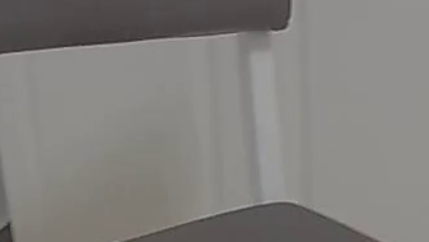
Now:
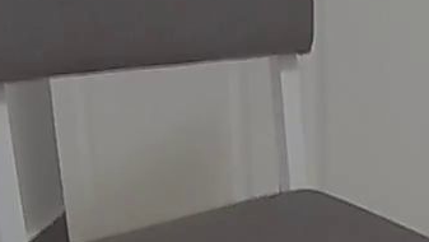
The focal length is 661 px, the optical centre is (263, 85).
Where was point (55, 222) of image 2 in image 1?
out of view
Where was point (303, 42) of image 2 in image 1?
[277, 15]
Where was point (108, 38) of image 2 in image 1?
[16, 8]
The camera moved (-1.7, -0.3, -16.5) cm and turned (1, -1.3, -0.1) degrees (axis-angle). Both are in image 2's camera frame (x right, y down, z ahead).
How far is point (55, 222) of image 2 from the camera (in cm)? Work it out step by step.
Match in image 1: out of view, so can't triangulate
Estimated depth: about 137.5 cm
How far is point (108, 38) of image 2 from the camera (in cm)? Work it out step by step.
Match in image 1: (16, 8)
Lens distortion: too large to triangulate
Estimated depth: about 62.2 cm
